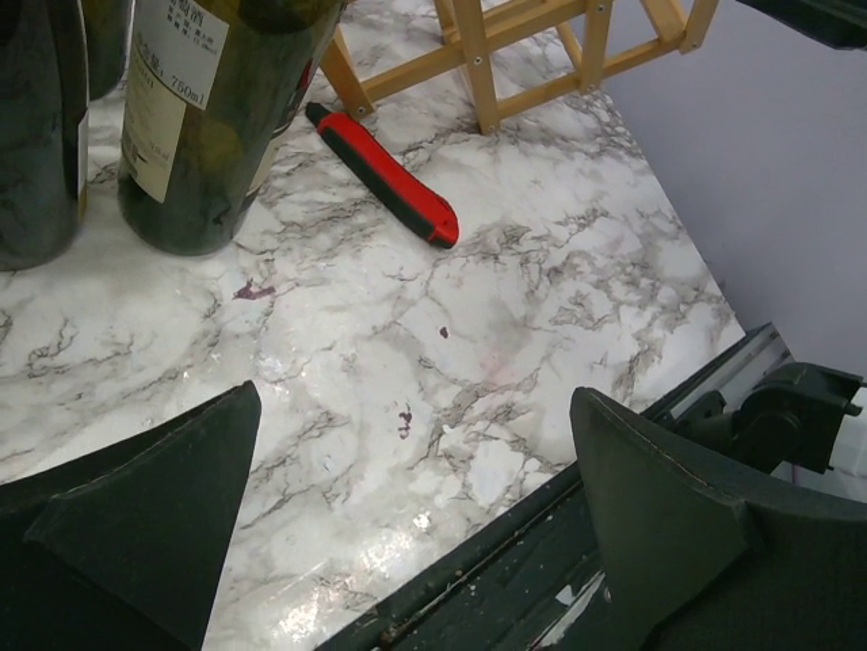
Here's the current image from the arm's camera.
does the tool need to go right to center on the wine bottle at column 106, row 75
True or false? false
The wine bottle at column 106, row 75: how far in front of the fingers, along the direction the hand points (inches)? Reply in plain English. Projected onto the approach axis, the distance from the fingertips to the wine bottle at column 106, row 75 comes to 10 in.
